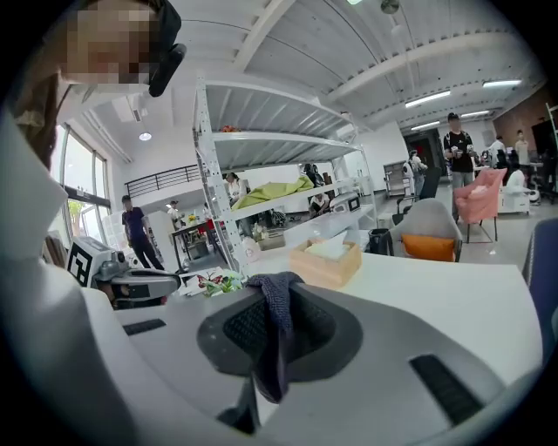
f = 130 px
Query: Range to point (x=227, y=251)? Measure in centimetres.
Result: Approximately 113.8 centimetres
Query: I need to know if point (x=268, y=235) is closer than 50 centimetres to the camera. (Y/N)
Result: N
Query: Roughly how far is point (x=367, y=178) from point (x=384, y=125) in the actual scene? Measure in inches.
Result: Approximately 165.0 inches
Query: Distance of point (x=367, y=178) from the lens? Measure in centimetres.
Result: Approximately 161.9 centimetres
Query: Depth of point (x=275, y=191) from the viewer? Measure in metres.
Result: Approximately 0.974 metres
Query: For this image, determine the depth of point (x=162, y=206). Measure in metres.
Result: Approximately 5.062 metres
